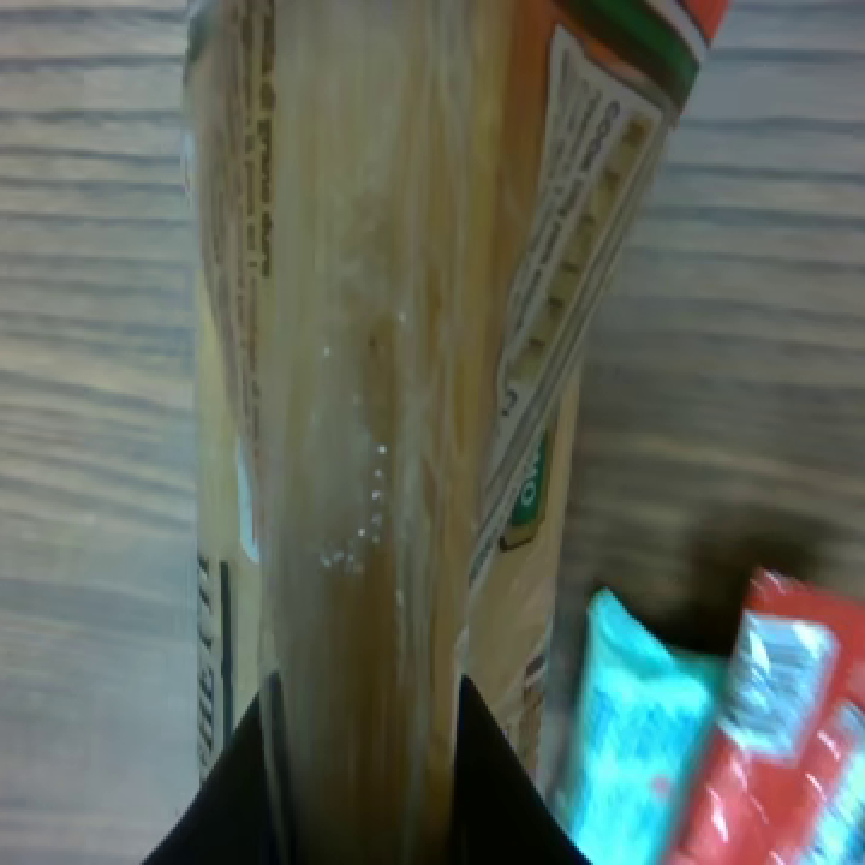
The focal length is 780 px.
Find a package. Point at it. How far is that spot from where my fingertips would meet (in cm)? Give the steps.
Where the fingertips would meet: at (383, 715), depth ≈ 9.5 cm
Package: at (649, 688), depth ≈ 17.2 cm
Ahead = object depth − fingertip depth = 17.2 − 9.5 = 7.7 cm
Right of the fingertips ≈ 5.9 cm
Down from the fingertips ≈ 2.3 cm
Straight-line distance = √(ahead² + right² + down²) = √(7.7² + 5.9² + 2.3²) = 10.0 cm
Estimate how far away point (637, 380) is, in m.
0.175
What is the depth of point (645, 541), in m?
0.192
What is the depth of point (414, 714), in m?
0.065
